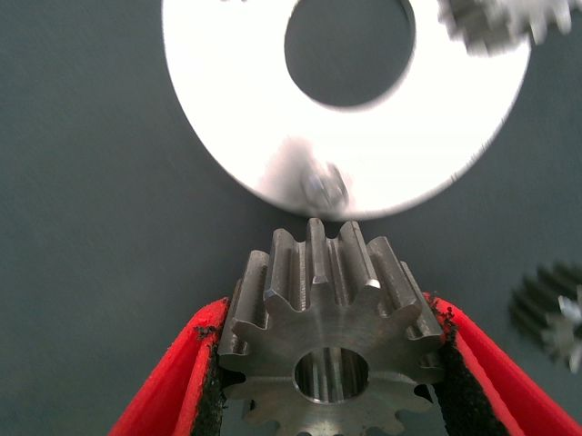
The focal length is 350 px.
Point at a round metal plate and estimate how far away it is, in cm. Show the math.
Pixel: (398, 147)
Edges: (184, 109), (509, 109)
Apparent span = 509 - 184 = 325 px
Actual span ≈ 12.7 cm
Distance = focal length · actual span / apparent span = 350 · 12.7 / 325 = 13.7 cm
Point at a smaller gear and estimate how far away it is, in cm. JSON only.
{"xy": [492, 26], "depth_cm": 10.7}
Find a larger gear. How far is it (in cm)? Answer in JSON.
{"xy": [332, 335], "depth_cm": 7.2}
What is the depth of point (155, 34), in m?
0.133
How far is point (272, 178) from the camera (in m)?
0.142
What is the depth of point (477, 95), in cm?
13.4
